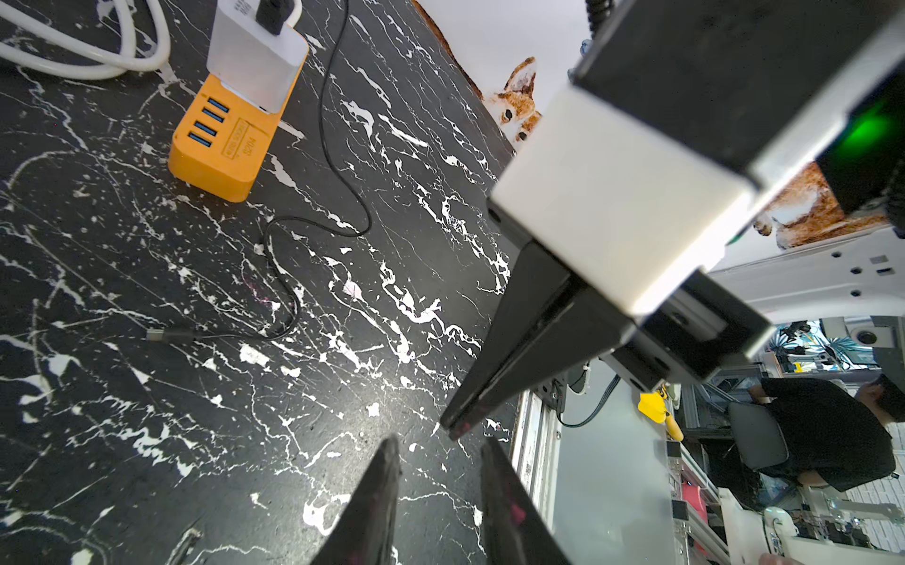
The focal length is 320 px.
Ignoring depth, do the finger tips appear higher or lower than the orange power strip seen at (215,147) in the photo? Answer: lower
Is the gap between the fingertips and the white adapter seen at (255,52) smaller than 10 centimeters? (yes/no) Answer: no
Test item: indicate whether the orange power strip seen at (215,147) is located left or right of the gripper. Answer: left
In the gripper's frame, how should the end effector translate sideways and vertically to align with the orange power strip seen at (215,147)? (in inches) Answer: left 6.0 inches, up 2.5 inches
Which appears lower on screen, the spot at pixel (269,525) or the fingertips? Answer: the spot at pixel (269,525)
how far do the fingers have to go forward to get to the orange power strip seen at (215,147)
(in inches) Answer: 6.5 inches
